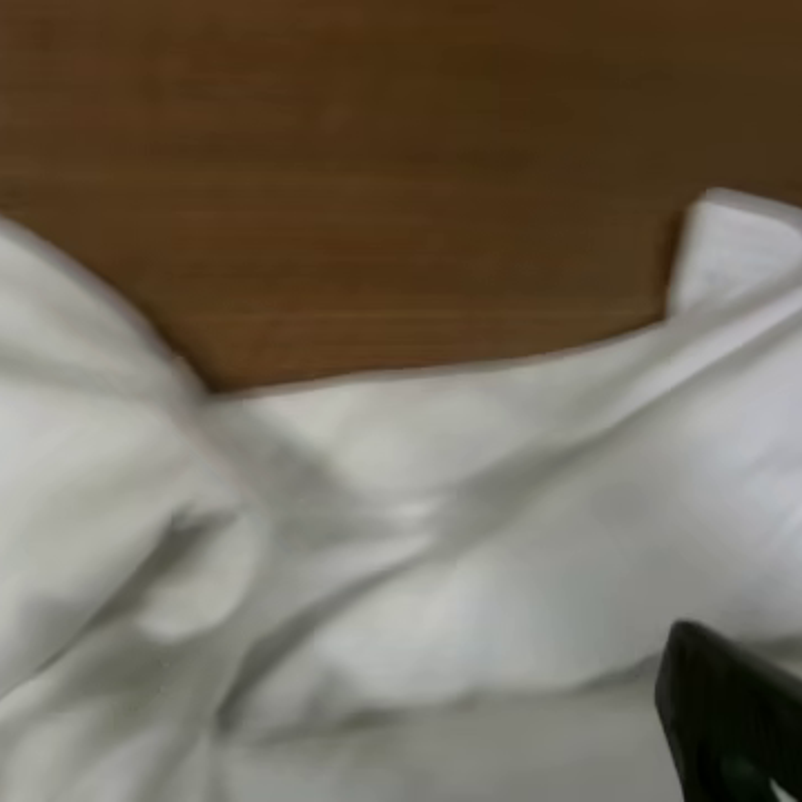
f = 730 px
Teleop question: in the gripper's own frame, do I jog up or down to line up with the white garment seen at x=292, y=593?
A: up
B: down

B

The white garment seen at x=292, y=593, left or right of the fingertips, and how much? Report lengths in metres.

0.005 metres to the left.

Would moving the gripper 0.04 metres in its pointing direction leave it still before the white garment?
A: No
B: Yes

B

